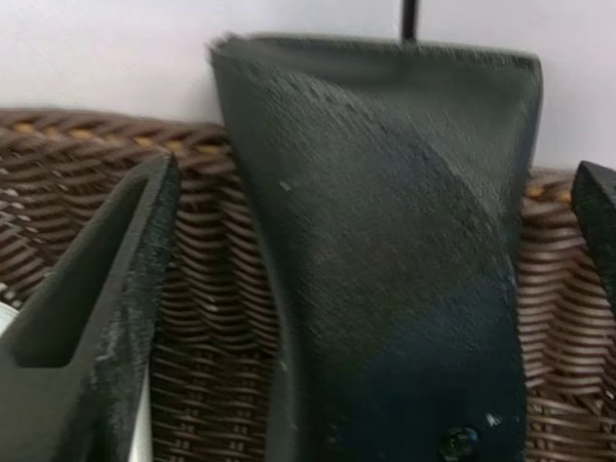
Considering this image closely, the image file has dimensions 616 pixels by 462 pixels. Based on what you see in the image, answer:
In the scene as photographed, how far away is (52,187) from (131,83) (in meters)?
0.049

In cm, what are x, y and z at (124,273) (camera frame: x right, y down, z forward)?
(-2.8, 0.6, 9.8)

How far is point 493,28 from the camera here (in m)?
0.139

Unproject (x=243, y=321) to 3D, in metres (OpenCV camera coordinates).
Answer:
(-0.024, 0.033, 0.239)

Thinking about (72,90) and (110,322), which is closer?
(110,322)

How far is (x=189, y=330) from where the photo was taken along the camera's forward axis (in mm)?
251

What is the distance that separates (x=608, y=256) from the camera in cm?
11.8

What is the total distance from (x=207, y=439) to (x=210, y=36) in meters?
0.146

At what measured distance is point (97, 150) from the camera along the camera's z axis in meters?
0.187

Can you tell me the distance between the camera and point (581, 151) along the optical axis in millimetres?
166

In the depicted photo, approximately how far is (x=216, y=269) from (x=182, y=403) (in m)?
0.058

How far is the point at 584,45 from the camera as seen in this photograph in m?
0.137

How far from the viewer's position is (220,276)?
222 millimetres

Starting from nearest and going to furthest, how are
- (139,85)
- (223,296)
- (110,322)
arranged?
(110,322) → (139,85) → (223,296)

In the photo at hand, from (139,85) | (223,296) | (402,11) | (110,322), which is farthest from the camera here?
(223,296)

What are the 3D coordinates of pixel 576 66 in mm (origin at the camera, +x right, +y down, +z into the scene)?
(63, -38, 143)

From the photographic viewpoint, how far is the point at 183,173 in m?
0.184

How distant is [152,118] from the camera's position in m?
0.193

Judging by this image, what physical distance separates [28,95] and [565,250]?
170mm

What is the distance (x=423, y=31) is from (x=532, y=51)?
0.084 feet

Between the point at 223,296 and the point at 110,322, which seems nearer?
the point at 110,322

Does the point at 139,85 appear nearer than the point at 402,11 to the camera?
No

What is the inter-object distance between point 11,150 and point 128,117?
39 mm
